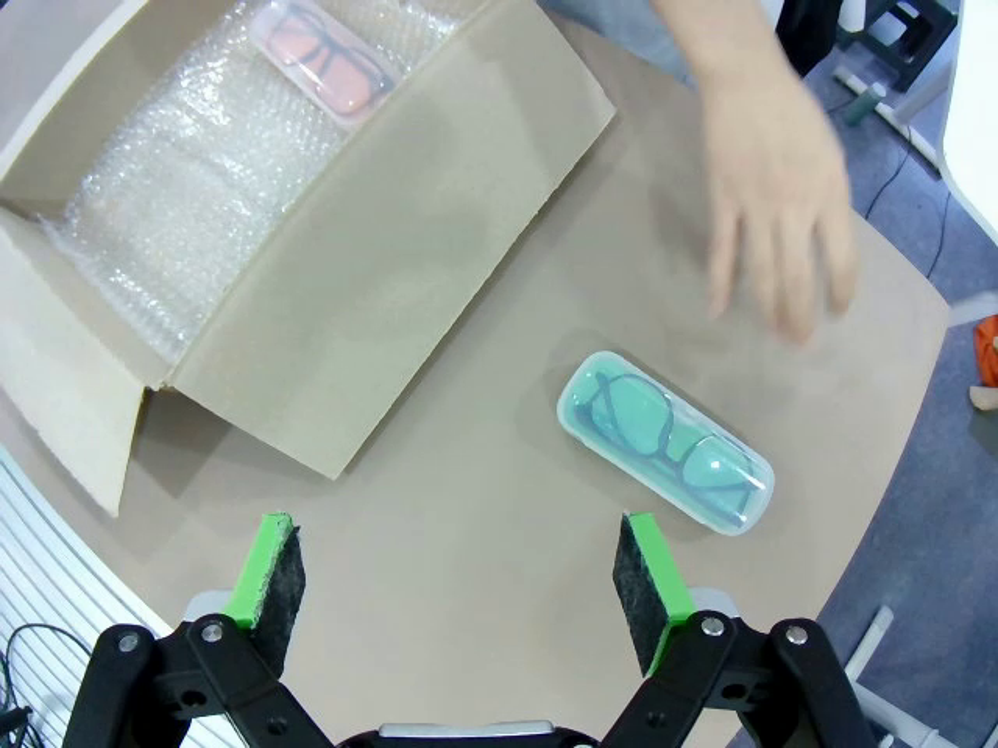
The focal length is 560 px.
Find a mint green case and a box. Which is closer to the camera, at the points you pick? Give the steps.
Mint green case: pixel (615, 409), depth ~ 35.5 cm
Box: pixel (300, 359), depth ~ 31.9 cm
Comparison: 31.9 < 35.5
Closer: box
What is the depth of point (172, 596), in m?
0.36
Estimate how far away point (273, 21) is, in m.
0.38
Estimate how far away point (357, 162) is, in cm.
30.1
